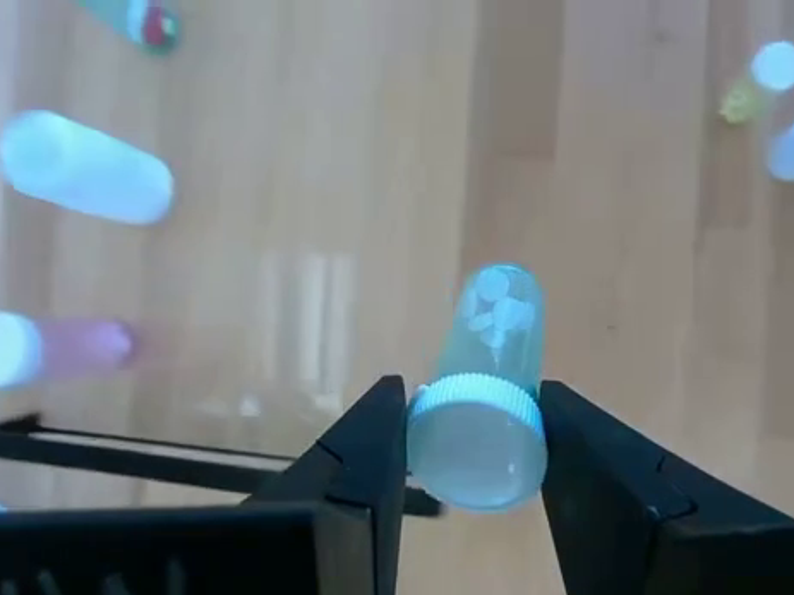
Query: Straight-line distance, the white bottle at column 72, row 165 to the white cap at column 0, row 336? (in cm) Return JSON.
Result: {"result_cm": 6.7}
Query: Tell me how wide the white bottle at column 72, row 165 is. (in cm) Return JSON.
Result: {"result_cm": 3.2}
